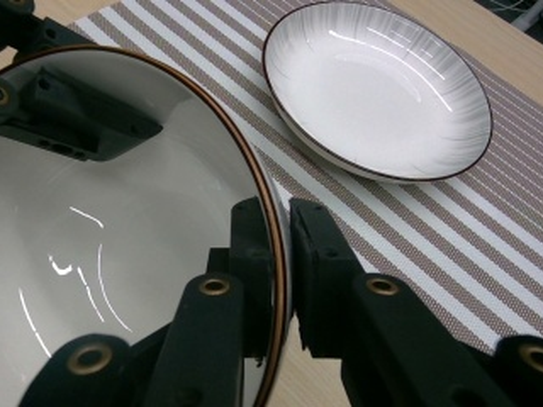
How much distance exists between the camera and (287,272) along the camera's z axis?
0.077 meters

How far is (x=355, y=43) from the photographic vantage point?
333 millimetres

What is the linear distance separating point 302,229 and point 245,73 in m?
0.241

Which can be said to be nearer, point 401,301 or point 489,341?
point 401,301

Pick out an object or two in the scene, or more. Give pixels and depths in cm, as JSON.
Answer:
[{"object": "bowl", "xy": [55, 255], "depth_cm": 13.3}]

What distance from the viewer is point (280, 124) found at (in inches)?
11.05

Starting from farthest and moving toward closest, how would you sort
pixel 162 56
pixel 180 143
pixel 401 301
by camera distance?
pixel 162 56 > pixel 180 143 > pixel 401 301

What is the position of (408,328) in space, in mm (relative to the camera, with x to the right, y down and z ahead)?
(21, 19, 58)

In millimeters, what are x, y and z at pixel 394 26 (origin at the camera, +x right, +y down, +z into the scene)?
(108, -156, 332)

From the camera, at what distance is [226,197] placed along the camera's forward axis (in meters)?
0.119

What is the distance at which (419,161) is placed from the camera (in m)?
0.283

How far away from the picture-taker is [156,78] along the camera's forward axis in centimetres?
8.4

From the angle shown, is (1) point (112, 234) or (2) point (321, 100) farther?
(2) point (321, 100)

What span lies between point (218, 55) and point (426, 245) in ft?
0.710

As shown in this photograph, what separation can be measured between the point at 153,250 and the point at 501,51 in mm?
431

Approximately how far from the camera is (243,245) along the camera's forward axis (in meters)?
0.077

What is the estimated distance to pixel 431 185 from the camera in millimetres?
288

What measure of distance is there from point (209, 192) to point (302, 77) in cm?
21.0
